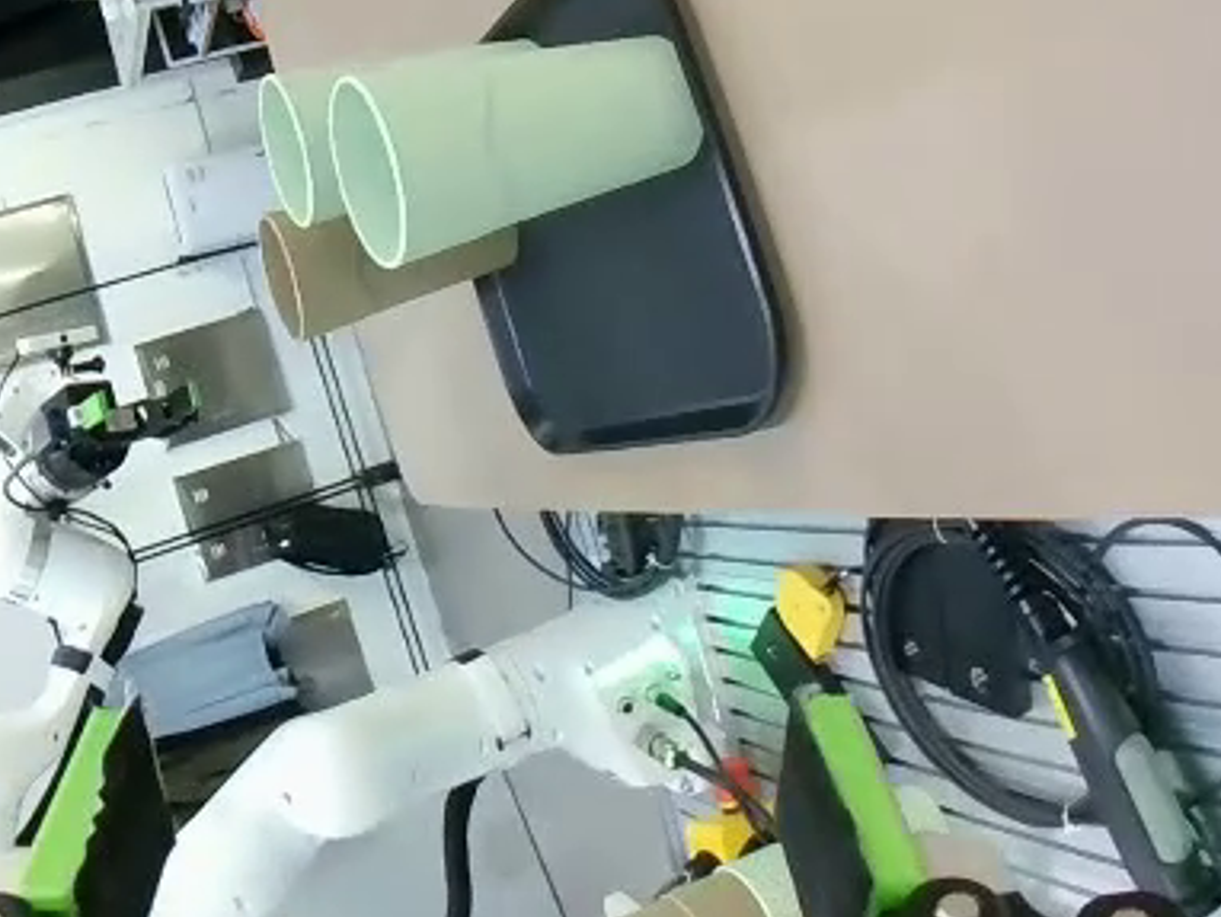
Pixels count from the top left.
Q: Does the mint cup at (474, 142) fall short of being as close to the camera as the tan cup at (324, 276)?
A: No
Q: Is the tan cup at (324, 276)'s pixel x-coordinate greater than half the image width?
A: No
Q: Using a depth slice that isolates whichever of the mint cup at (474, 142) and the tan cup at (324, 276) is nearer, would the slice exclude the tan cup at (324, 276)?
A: Yes
